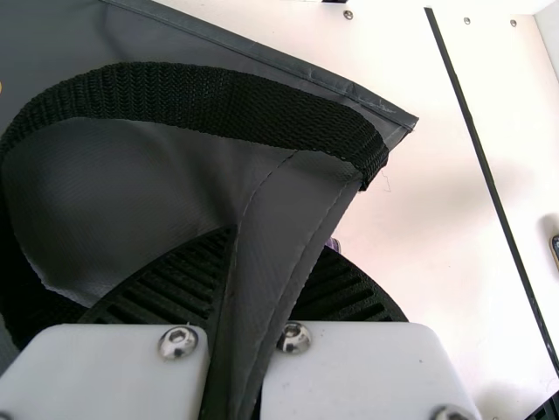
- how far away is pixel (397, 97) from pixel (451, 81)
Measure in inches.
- 4.8 inches.
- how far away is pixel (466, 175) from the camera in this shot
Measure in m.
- 0.495 meters.
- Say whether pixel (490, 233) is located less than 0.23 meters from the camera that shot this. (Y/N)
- N.
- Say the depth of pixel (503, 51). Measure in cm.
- 59.6 centimeters.
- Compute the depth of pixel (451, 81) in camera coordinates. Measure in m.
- 0.522 meters.
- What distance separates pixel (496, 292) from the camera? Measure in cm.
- 47.2 centimeters.
